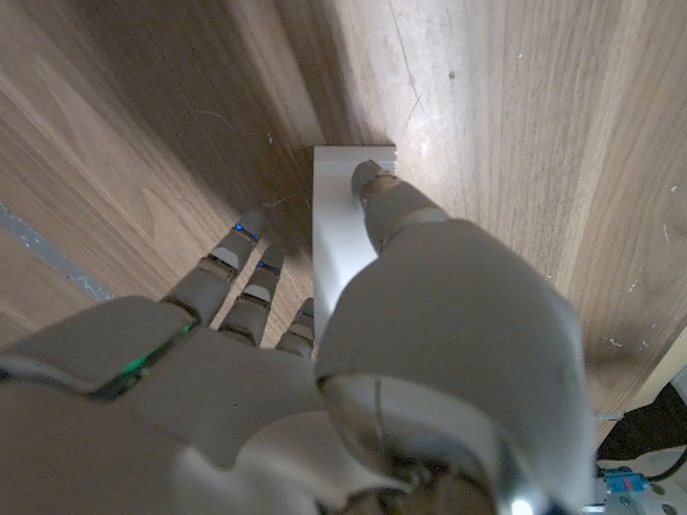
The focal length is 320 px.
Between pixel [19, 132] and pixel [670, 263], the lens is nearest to pixel [19, 132].
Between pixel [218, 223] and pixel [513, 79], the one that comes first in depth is pixel [513, 79].
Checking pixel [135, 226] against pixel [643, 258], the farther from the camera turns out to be pixel [643, 258].
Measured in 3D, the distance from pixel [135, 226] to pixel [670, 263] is 15.3 inches.
